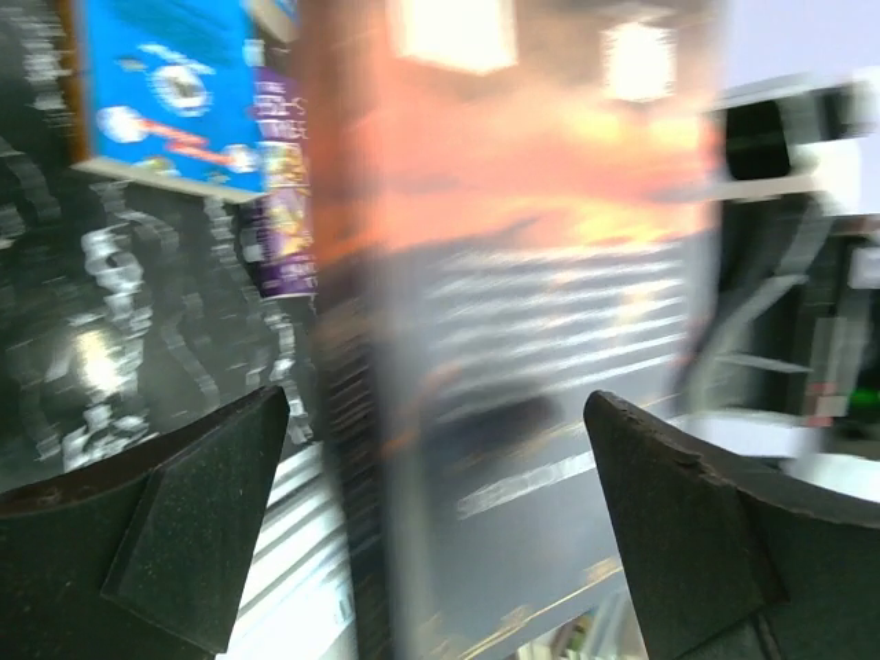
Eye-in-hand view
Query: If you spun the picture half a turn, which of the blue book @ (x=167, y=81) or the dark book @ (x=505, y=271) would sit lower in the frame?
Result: The blue book.
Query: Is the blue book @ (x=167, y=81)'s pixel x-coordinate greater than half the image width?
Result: No.
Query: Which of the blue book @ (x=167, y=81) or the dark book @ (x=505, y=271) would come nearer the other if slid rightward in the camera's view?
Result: The blue book.
